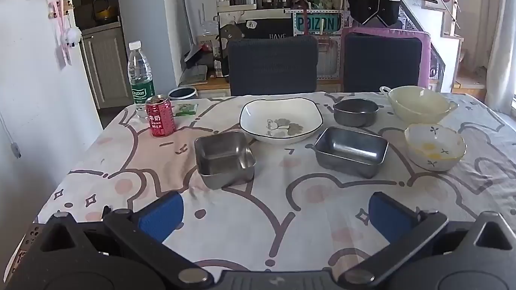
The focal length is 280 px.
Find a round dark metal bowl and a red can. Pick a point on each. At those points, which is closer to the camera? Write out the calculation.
Round dark metal bowl: at (354, 112), depth ≈ 73.1 cm
Red can: at (160, 115), depth ≈ 65.7 cm
Comparison: 65.7 < 73.1
Closer to the camera: red can
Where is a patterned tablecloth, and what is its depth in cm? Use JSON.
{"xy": [276, 215], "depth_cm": 45.0}
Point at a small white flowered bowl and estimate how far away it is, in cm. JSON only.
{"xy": [435, 145], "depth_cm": 60.3}
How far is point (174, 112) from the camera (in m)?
0.795
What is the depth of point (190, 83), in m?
2.477
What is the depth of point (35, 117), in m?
0.815
